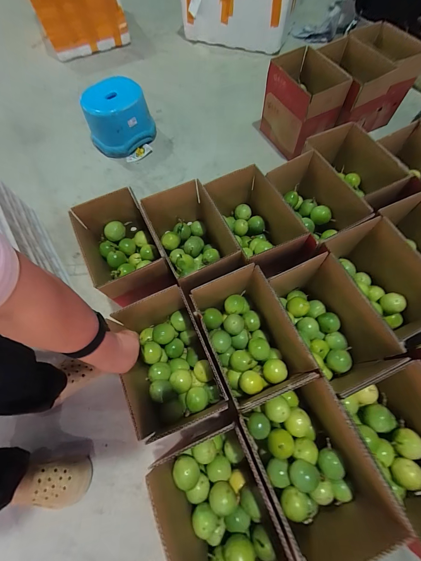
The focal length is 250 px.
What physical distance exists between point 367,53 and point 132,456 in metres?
1.551

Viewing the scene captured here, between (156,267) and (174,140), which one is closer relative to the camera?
(156,267)

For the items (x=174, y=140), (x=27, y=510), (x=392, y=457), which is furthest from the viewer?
(x=174, y=140)

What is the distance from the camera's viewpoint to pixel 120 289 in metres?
0.632

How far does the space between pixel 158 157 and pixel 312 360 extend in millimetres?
1064

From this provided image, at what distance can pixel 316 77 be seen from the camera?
99.1 centimetres

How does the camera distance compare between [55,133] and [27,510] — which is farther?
[55,133]

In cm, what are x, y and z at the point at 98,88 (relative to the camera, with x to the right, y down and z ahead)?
(-46.0, -78.5, 103.5)

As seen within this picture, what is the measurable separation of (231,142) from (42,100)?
94.7 centimetres

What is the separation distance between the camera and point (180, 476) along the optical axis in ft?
1.728

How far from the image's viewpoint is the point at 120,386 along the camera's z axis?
0.748m

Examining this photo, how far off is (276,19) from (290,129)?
0.959 m

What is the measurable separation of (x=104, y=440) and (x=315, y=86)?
4.749 feet

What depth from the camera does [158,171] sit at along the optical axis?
44.19 inches

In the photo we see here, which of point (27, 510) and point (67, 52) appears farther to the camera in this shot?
point (67, 52)

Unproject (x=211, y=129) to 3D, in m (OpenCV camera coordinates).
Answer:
(0.007, -0.733, 1.224)

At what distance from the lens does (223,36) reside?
1512mm

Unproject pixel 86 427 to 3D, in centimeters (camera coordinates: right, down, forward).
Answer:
(-35.6, 42.3, 72.9)

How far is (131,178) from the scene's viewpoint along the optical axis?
109.7cm

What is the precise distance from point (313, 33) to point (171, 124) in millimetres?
1188

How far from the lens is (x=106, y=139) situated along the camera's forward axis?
111.0 centimetres

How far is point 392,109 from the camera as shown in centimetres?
113.1

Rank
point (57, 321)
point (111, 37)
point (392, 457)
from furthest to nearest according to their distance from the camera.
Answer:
point (111, 37), point (392, 457), point (57, 321)
